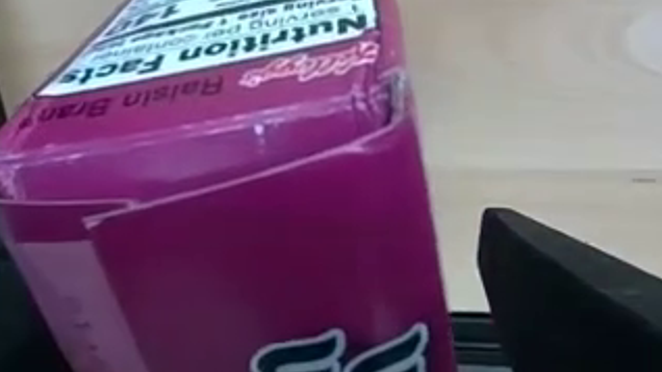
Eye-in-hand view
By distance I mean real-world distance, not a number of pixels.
* **Euclidean the spot at [508, 96]–the spot at [177, 306]:** 13.9 cm
* **the spot at [94, 304] ↔ the spot at [182, 71] distance:** 2.3 cm
* **sensor-to-spot at [508, 96] distance:** 18.2 cm
